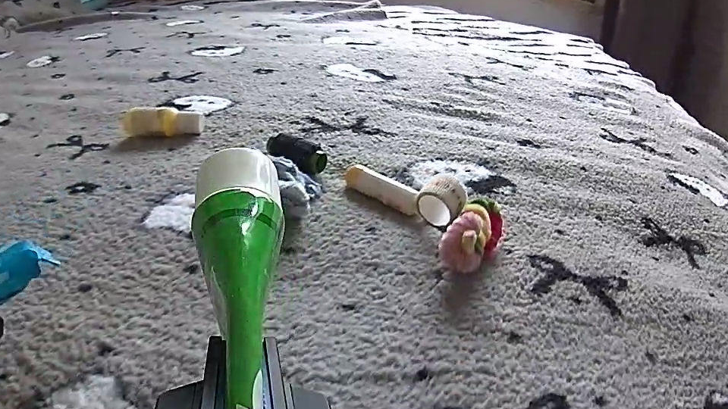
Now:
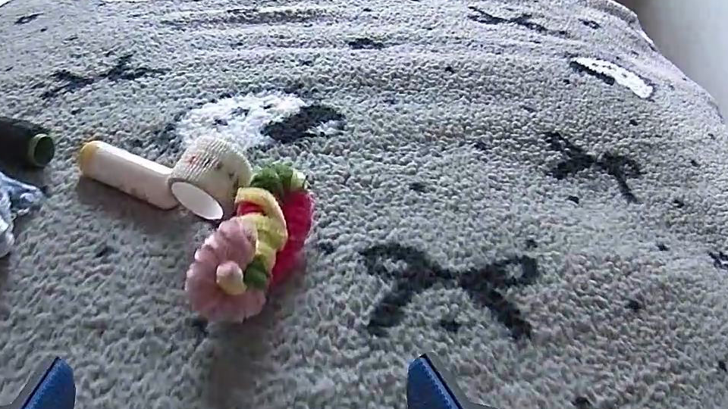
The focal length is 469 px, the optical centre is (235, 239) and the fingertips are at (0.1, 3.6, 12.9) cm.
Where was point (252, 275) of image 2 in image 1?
[477, 246]
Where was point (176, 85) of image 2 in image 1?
[404, 145]
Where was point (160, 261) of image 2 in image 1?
[410, 240]
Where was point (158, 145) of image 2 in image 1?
[397, 179]
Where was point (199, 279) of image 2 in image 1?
[450, 240]
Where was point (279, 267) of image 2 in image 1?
[487, 249]
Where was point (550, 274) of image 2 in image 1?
[634, 288]
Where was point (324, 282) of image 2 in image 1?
[507, 265]
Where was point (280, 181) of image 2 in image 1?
[488, 204]
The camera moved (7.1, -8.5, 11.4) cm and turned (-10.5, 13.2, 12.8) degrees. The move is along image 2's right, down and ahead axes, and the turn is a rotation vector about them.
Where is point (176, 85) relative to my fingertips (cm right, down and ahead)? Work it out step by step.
In image 1: (404, 145)
Lens distortion: too large to triangulate
Estimated depth ≈ 30.2 cm
Right of the camera ≈ -4.0 cm
Down from the camera ≈ -10.4 cm
From the fingertips = (right, down, depth) − fingertips = (-4.0, -10.4, 30.2) − (0.1, 3.6, 12.9) = (-4.1, -14.0, 17.3) cm
Would the fingertips close on that exact spot? no
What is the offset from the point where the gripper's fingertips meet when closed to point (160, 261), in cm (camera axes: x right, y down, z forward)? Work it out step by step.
In image 1: (410, 240)
Lens distortion: small
Without the rotation = (410, 240) rotated by (10.5, -13.2, -12.8) degrees = (285, 130)
Parallax in y = 130 − 261 = -131 px
Pixels from centre = 130 − 239 = -109 px
Depth = (focal length × move down − pixels from centre × move ahead) ÷ parallax = (469 × (-8.5) − (-109) × 11.4) ÷ (-131) = (-3986.5 − (-1242.6)) ÷ (-131) = -2743.9 ÷ (-131) = 20.9 cm
Right of the camera = (x − centre x) × depth ÷ focal length = (160 − 235) × 20.9 ÷ 469 = -3.3 cm
Down from the camera = (y − centre y) × depth ÷ focal length = (261 − 239) × 20.9 ÷ 469 = 1.0 cm
From the fingertips = (right, down, depth) − fingertips = (-3.3, 1.0, 20.9) − (0.1, 3.6, 12.9) = (-3.4, -2.6, 8.0) cm
Would the fingertips close on that exact spot? no
